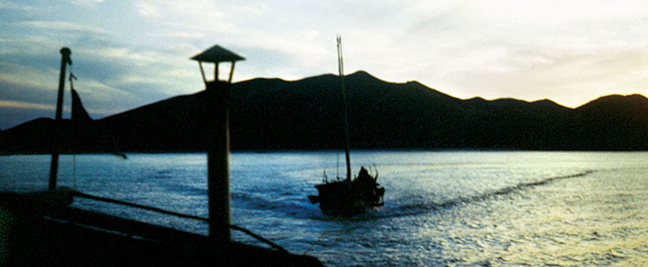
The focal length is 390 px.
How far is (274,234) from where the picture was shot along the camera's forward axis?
20.3 m

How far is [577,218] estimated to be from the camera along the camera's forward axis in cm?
2544

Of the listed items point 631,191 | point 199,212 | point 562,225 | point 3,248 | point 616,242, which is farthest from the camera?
point 631,191

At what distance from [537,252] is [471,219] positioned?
9.22 metres

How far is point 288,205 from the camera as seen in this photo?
33469 millimetres

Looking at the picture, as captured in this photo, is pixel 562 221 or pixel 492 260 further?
pixel 562 221

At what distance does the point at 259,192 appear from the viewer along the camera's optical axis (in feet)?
143

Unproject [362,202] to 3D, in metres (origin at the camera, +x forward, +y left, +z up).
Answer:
(27.47, -2.69, -4.84)

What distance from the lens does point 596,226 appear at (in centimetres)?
2234

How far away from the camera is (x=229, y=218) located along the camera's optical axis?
7.31 m

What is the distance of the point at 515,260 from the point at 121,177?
213 feet

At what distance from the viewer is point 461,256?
15.3 metres

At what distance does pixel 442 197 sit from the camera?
3828 cm

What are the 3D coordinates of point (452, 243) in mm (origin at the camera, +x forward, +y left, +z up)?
(17797, -5814, -5007)

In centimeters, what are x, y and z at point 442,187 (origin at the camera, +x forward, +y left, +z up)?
(4919, -1485, -674)

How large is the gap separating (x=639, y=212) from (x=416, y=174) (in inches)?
1787

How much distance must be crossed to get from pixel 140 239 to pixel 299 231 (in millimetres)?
13684

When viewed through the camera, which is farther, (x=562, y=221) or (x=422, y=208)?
(x=422, y=208)

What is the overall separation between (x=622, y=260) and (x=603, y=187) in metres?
41.3

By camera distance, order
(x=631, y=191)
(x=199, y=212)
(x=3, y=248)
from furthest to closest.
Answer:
(x=631, y=191), (x=199, y=212), (x=3, y=248)

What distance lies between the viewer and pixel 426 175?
234 feet

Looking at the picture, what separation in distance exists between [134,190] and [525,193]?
4383 centimetres

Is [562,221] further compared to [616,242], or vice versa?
[562,221]
